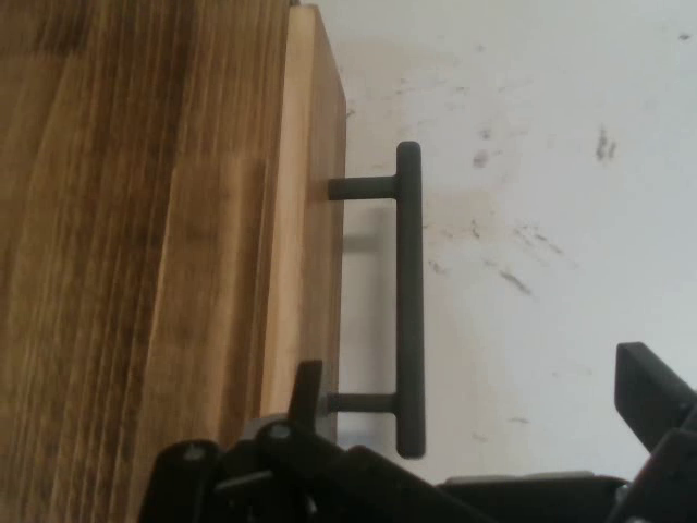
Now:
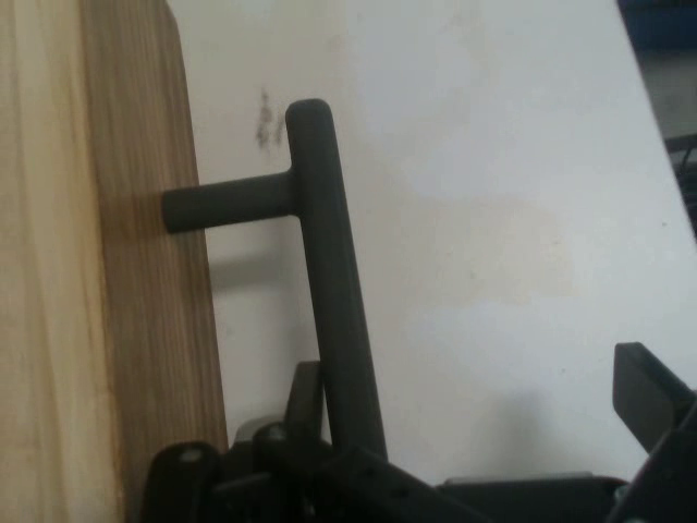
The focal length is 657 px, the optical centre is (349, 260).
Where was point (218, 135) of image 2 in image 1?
[572, 150]
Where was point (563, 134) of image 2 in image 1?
out of view
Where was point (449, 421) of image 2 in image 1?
out of view
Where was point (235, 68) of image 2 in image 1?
[586, 112]
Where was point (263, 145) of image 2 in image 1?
[602, 158]
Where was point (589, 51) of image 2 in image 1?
out of view
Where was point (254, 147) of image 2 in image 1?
[596, 159]
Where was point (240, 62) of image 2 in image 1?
[589, 109]
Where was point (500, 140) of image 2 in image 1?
out of view
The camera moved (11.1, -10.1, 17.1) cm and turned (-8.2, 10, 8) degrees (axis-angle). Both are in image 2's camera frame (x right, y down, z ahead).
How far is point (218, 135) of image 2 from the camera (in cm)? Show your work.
Same point in image 1: (572, 150)
Lens distortion: small
With the camera's turn undone = (572, 150) rotated by (8.2, -10, -8) degrees = (432, 35)
Disparity in x = 432 - 218 = 214 px
Pixels from centre = 432 - 349 = 83 px
Depth = (focal length * move right - pixels from centre * move ahead) / disparity = (657 * 11.1 - 83 * 17.1) / 214 = (7292.7 - 1419.3) / 214 = 5873.4 / 214 = 27.4 cm
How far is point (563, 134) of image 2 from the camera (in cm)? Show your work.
Same point in image 1: out of view, so can't triangulate
Depth ~ 27.5 cm
